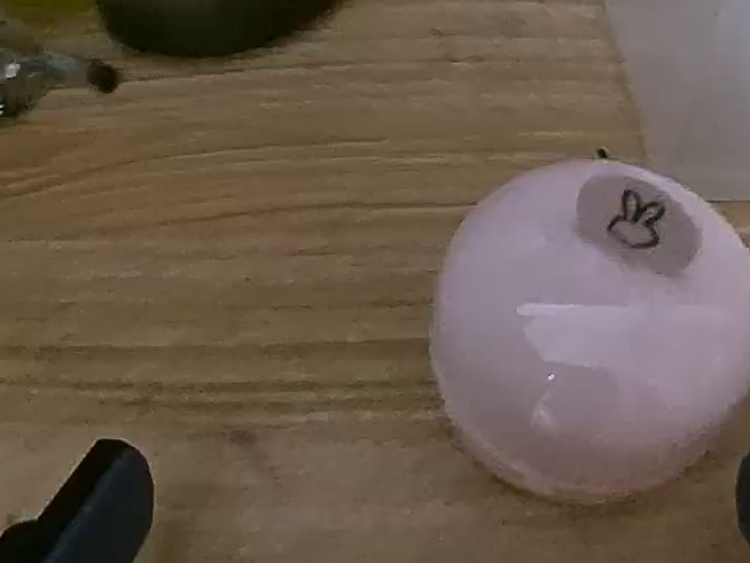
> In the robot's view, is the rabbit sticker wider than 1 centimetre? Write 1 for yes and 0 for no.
1
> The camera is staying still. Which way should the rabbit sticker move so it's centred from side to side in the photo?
Left
